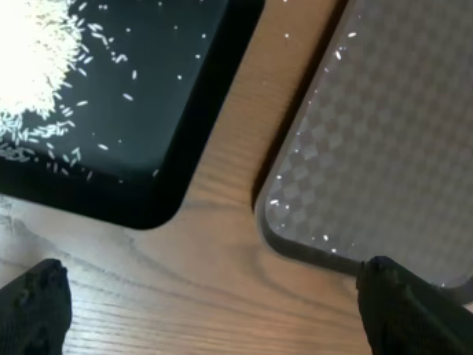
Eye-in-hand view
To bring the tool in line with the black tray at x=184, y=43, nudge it left.
